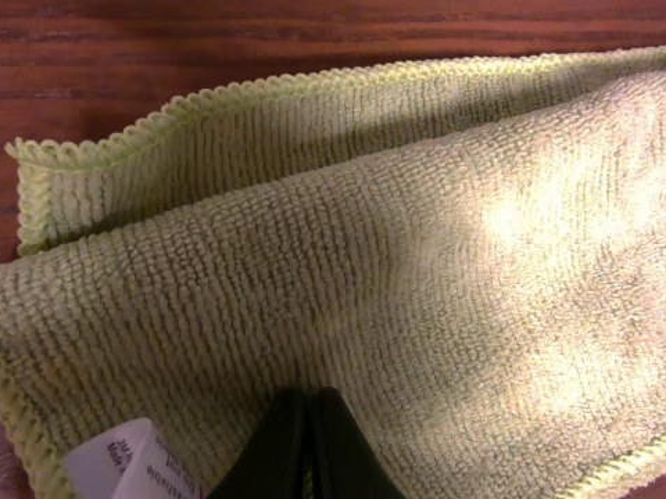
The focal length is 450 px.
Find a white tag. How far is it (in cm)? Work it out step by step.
Location: (124, 466)
Opposite edges: (65, 458), (175, 458)
Span in pixels = 175 - 65 = 110 px
Real span ≈ 1.9 cm
Distance = focal length * real span / span in pixels = 450 * 1.9 / 110 = 7.8 cm
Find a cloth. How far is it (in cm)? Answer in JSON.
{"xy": [434, 234], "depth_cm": 9.7}
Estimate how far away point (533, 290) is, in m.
0.108
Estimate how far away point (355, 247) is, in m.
0.091
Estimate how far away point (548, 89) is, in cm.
12.3
